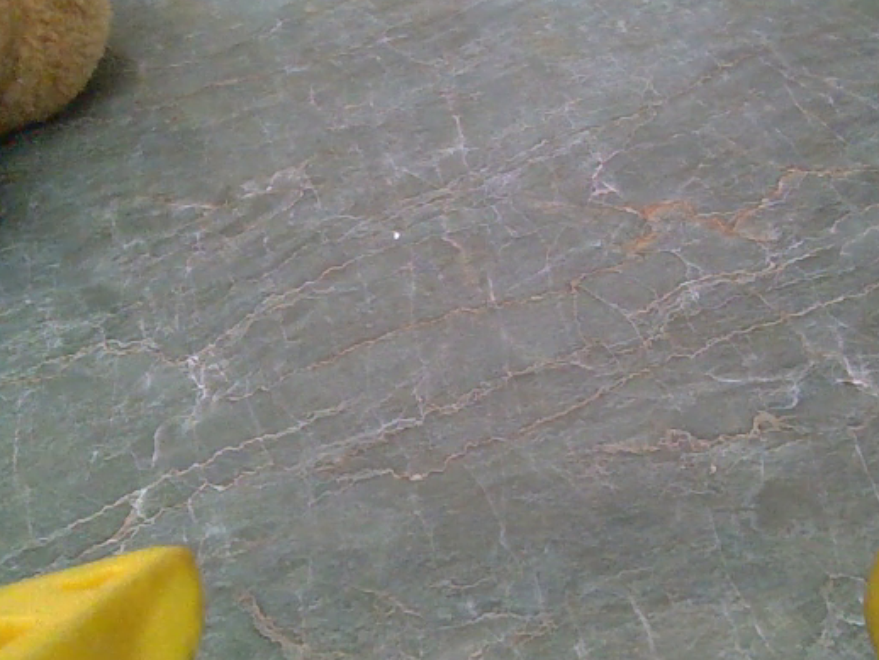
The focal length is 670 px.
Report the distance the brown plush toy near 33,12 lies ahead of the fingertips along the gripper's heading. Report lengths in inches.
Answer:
8.6
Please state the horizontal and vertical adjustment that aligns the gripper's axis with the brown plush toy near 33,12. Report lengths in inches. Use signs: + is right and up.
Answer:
-7.7, 2.8
